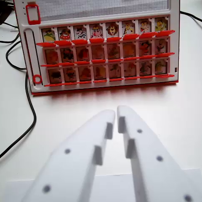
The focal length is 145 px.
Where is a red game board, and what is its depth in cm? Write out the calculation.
Pixel: (101, 86)
Opposite edges: (22, 47), (179, 47)
Apparent span = 179 - 22 = 157 px
Actual span ≈ 30.3 cm
Depth = focal length × actual span / apparent span = 145 × 30.3 / 157 = 28.0 cm
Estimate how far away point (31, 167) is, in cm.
23.3
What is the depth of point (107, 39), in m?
0.275
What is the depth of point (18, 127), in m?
0.273
